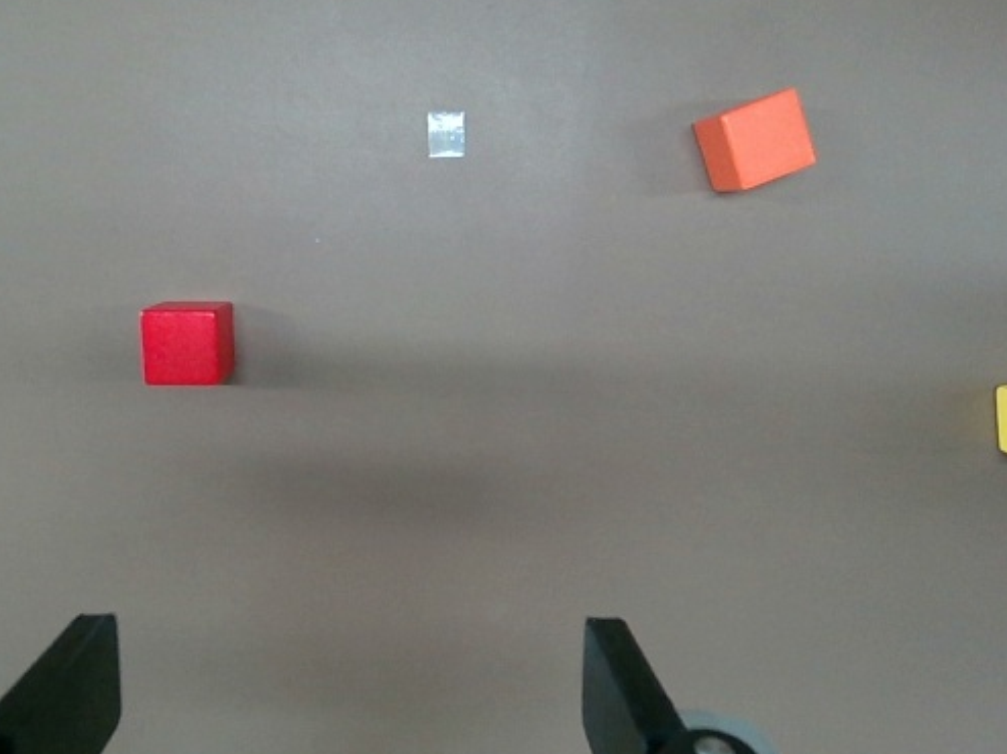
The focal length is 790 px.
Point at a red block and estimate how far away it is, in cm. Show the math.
Position in the image: (186, 337)
Edges: (143, 343), (233, 343)
Size in the image = 233 − 143 = 90 px
Actual size ≈ 5.7 cm
Depth = focal length × actual size / size in the image = 790 × 5.7 / 90 = 50.0 cm
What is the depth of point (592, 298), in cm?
55.6
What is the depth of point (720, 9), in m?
0.527
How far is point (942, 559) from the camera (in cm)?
58.9
